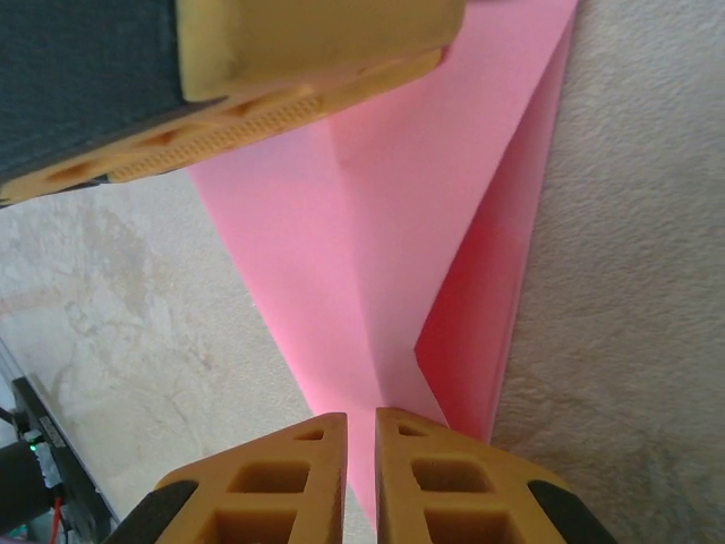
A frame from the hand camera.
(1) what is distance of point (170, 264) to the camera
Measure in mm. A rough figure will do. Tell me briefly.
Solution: 163 mm.
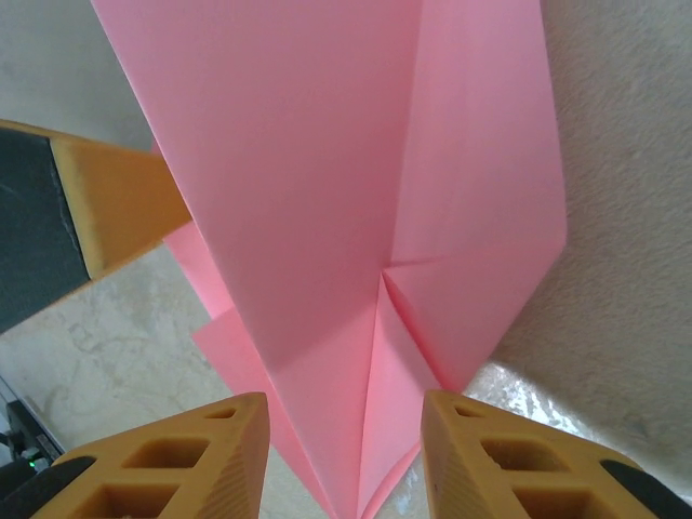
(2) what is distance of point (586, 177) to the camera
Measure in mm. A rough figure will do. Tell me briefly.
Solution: 85 mm.
